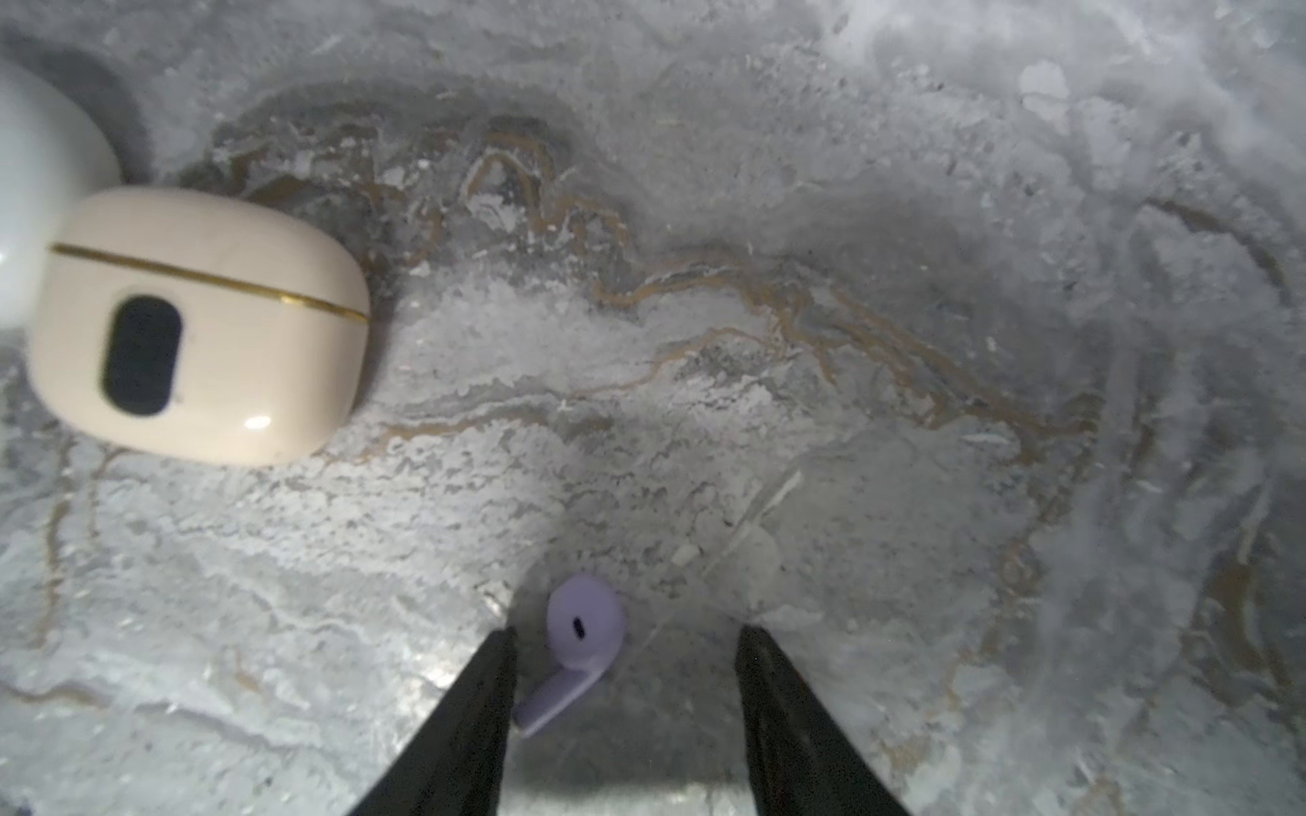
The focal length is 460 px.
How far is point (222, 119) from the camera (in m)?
0.101
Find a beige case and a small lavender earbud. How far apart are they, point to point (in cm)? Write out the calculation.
Beige case: at (265, 290), depth ≈ 7.7 cm
Small lavender earbud: at (587, 616), depth ≈ 9.6 cm
Difference in the image plane ≈ 8.0 cm
Depth difference = 9.6 − 7.7 = 1.9 cm
Distance = √(difference in the image plane² + depth difference²) = √(8.0² + 1.9²) = 8.2 cm
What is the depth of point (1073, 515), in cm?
10.2
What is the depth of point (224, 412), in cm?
7.7
